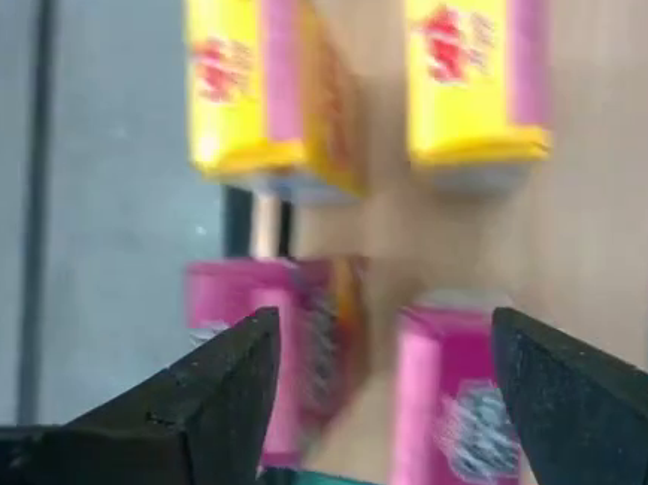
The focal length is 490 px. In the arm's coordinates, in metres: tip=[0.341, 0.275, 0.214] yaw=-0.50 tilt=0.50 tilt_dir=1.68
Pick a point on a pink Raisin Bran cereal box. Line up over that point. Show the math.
Pink Raisin Bran cereal box: at (456, 449)
Going straight down, the gripper lands at: (421, 310)
Error right in the picture ≈ 0.010 m
Error up in the picture ≈ -0.042 m
Picture right, in the arm's axes = (cos(yaw), sin(yaw)) = (cos(-0.50), sin(-0.50)) = (0.878, -0.479)
Picture up, in the arm's axes = (-sin(yaw), cos(yaw)) = (0.479, 0.878)
Move = error right * picture right + error up * picture up = 0.010 * (0.878, -0.479) + (-0.042) * (0.479, 0.878) = (-0.011, -0.042) m
New position = tip + move = (0.341, 0.275) + (-0.011, -0.042) = (0.330, 0.233) m
Length of the move = sqrt((-0.011)^2 + (-0.042)^2) = 0.043 m
Already lined up (within 0.02 m)? 0.043 >= 0.02, so no
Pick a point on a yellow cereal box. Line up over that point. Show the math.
Yellow cereal box: at (474, 9)
Going straight down, the gripper lands at: (421, 310)
Error right in the picture ≈ 0.019 m
Error up in the picture ≈ 0.092 m
Picture right, in the arm's axes = (cos(yaw), sin(yaw)) = (cos(-0.50), sin(-0.50)) = (0.878, -0.479)
Picture up, in the arm's axes = (-sin(yaw), cos(yaw)) = (0.479, 0.878)
Move = error right * picture right + error up * picture up = 0.019 * (0.878, -0.479) + 0.092 * (0.479, 0.878) = (0.061, 0.072) m
New position = tip + move = (0.341, 0.275) + (0.061, 0.072) = (0.402, 0.347) m
Length of the move = sqrt(0.061^2 + 0.072^2) = 0.094 m
Already lined up (within 0.02 m)? 0.094 >= 0.02, so no
